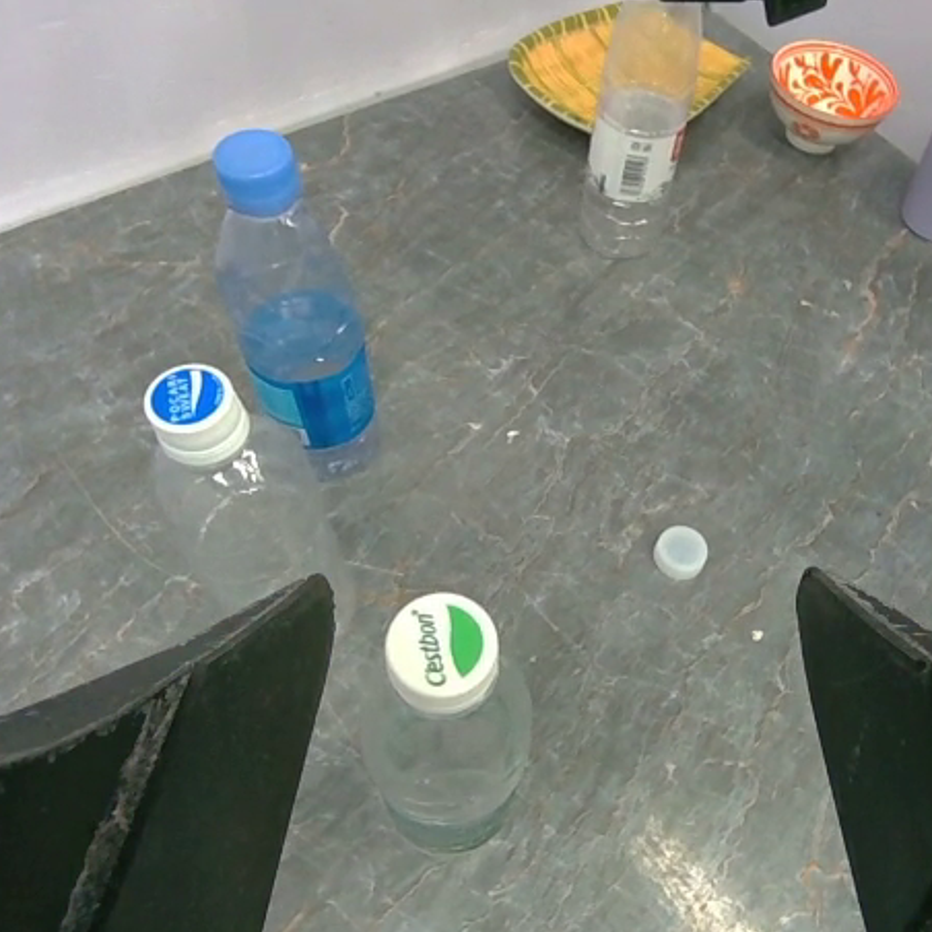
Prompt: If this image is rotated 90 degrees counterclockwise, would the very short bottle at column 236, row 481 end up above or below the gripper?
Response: Below

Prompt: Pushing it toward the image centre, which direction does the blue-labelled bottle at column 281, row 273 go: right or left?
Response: Right

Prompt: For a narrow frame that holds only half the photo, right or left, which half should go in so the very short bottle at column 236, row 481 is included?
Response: Left

